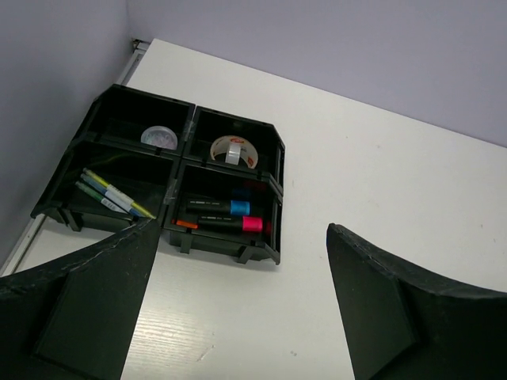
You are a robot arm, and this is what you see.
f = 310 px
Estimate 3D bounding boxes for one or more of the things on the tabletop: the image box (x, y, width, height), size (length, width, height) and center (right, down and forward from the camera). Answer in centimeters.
- black plastic storage bin: [163, 160, 119, 104]; [17.4, 12.2, 7.9]; [-4.0, 4.3, 48.2] cm

